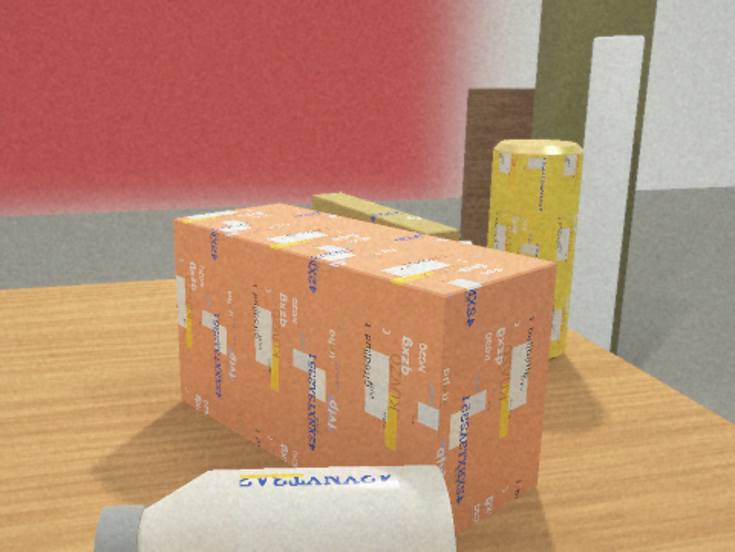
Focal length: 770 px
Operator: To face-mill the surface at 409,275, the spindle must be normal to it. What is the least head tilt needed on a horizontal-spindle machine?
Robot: 89 deg
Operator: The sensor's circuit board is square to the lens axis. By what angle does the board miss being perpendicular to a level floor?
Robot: 15 deg
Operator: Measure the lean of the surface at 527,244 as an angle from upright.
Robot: 0 deg
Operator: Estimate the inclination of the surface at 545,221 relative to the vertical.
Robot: 0 deg
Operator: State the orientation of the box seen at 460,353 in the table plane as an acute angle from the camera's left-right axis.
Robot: 45 deg
